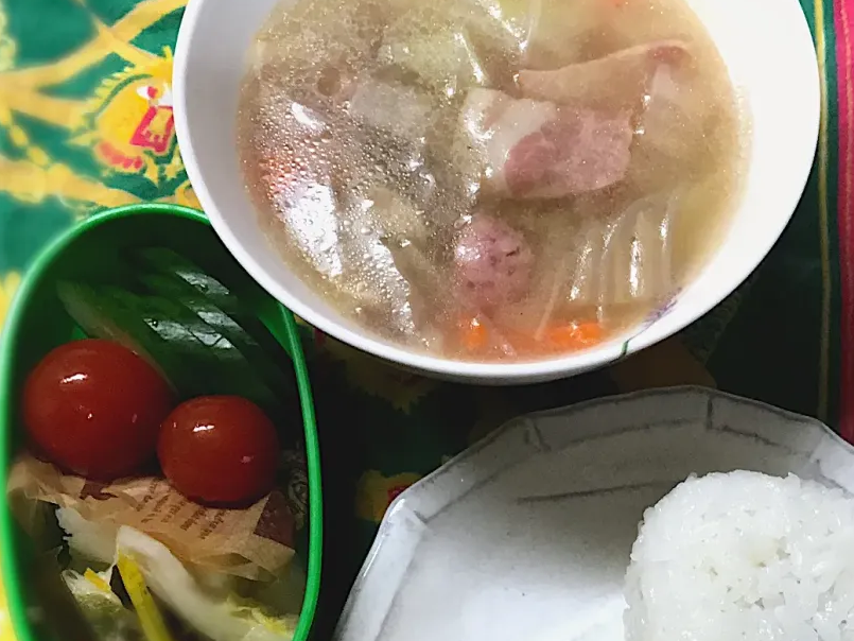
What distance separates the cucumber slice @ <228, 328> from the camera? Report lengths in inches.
The distance between the lens and the cucumber slice @ <228, 328> is 14.6in.

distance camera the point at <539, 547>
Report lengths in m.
The point at <539, 547> appears at a camera distance of 0.364m.

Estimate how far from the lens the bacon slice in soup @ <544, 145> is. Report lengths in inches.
Relative to the camera, the bacon slice in soup @ <544, 145> sits at a depth of 13.5in.

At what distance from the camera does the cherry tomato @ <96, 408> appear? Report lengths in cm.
In this image, the depth of the cherry tomato @ <96, 408> is roughly 34.8cm.

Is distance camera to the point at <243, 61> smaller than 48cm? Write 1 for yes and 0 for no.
1

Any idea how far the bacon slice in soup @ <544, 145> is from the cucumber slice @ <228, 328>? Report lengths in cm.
A straight line from the bacon slice in soup @ <544, 145> to the cucumber slice @ <228, 328> would be 8.7cm long.

